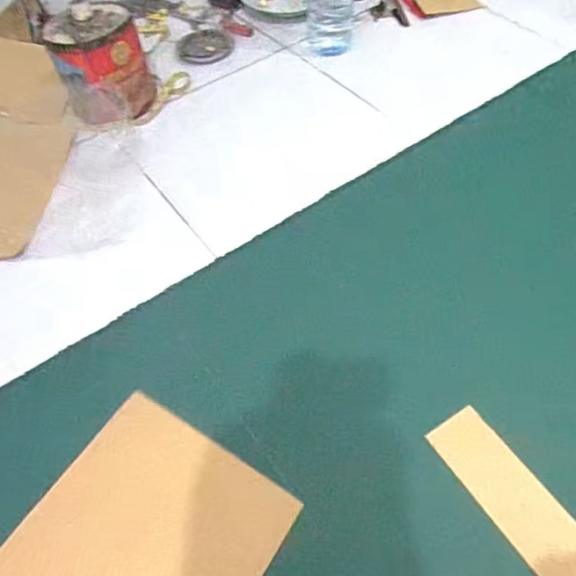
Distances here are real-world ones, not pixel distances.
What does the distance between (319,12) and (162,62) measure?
30.6cm

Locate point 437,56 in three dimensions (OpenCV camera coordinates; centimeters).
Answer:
(28.9, -44.7, 98.1)

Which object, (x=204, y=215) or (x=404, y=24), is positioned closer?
(x=204, y=215)

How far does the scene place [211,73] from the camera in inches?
37.81

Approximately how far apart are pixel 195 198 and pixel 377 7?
59.6 centimetres

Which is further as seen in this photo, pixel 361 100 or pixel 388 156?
pixel 361 100

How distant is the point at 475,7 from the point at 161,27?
64.8cm

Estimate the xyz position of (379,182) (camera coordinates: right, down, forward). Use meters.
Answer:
(0.148, -0.171, 0.824)

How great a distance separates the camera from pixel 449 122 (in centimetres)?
86.7

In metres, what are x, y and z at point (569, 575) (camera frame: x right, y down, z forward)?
(0.259, 0.265, 0.476)

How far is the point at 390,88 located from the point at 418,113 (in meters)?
0.08

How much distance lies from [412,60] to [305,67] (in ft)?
0.68

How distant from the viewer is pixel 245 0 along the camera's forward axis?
107.8cm

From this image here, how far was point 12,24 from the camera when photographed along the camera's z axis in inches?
39.67

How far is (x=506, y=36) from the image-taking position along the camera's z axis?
98.7 centimetres

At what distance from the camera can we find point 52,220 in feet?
2.40

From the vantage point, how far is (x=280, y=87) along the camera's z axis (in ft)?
3.15

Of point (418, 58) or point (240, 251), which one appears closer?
point (240, 251)

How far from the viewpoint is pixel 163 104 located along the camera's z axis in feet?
2.95

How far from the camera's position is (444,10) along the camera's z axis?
3.394ft

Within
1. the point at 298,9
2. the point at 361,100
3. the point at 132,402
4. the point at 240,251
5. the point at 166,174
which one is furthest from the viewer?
the point at 298,9

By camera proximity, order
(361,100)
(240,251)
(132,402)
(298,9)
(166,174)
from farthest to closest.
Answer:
(298,9) > (361,100) > (166,174) > (240,251) > (132,402)

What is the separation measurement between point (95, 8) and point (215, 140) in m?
0.28
